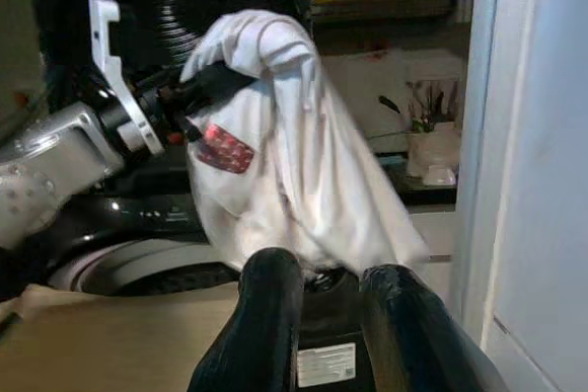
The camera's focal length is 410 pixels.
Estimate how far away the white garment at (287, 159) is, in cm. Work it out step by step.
True size ~ 16.9 cm
Edge pixels: (197, 210), (354, 122)
Size in pixels = sqrt((354 - 197)**2 + (210 - 122)**2) = 180 px
Depth = focal length * true size / size in pixels = 410 * 16.9 / 180 = 38.5 cm
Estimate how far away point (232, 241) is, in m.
0.404
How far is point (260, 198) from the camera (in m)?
0.383
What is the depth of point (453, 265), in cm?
37.7
